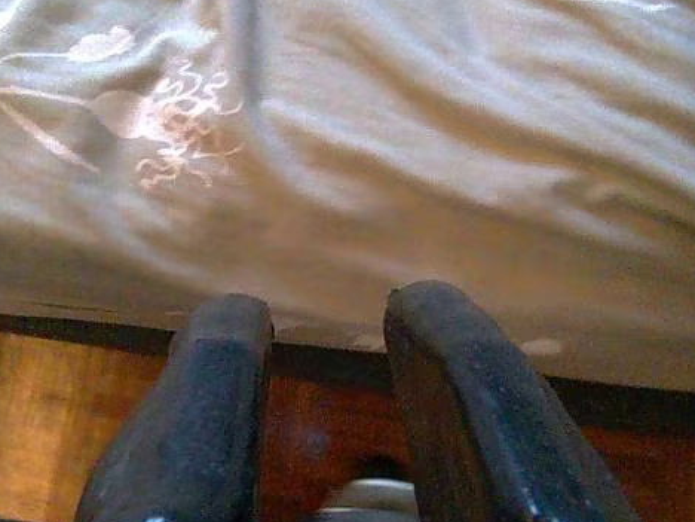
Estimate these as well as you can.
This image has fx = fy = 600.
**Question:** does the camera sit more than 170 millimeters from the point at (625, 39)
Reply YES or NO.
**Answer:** YES

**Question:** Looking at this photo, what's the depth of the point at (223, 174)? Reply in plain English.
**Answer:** Seen from the camera, the point at (223, 174) lies at a depth of 258 millimeters.

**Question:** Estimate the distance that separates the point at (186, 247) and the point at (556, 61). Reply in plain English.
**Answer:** In the real scene, the point at (186, 247) and the point at (556, 61) are separated by 176 millimeters, point to point.

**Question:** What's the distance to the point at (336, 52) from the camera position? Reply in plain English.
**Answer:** In camera coordinates, the point at (336, 52) has a depth of 246 millimeters.

